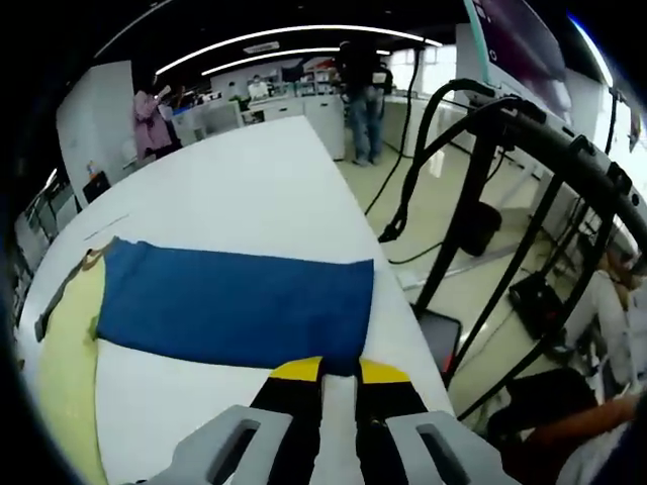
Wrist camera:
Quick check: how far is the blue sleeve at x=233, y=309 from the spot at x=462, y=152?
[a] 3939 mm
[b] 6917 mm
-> [a]
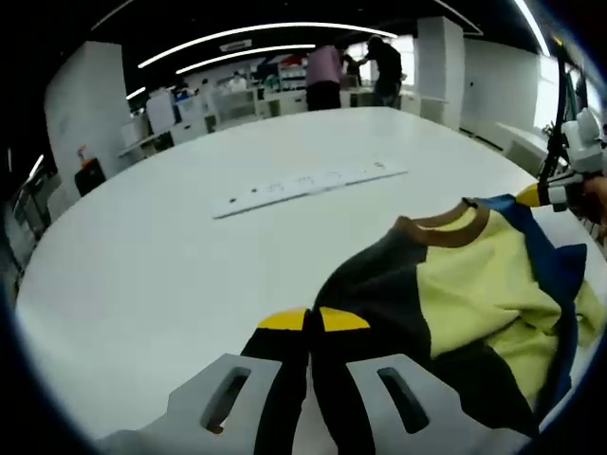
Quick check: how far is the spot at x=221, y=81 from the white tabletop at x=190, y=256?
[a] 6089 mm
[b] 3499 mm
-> [a]
